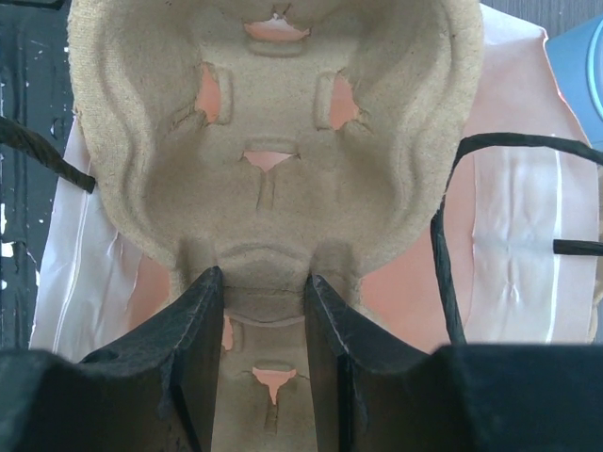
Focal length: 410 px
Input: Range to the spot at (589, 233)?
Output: The camera is 0.250 m from the spot at (589, 233).
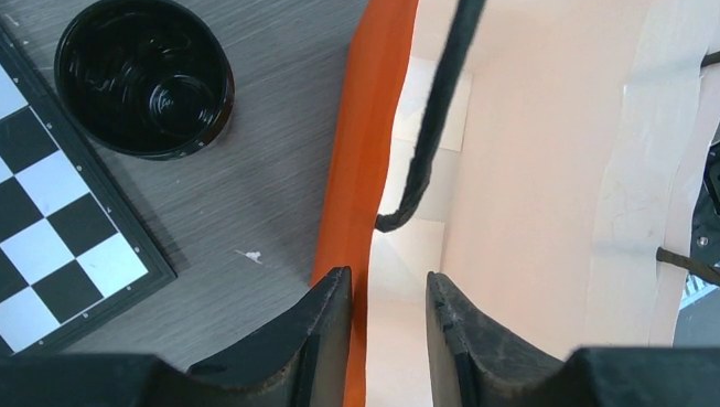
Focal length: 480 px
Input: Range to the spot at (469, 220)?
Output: The camera is 0.377 m from the spot at (469, 220).
